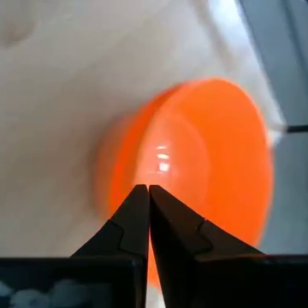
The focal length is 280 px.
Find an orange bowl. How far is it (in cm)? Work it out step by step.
Location: (198, 162)
Edges: (109, 136), (271, 168)
Apparent size = sqrt((271 - 109)^2 + (168 - 136)^2) = 165 px
Real size ≈ 10.7 cm
Depth = focal length * real size / apparent size = 280 * 10.7 / 165 = 18.2 cm
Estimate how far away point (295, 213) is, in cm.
212.3
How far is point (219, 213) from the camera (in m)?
0.20
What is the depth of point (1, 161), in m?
0.15
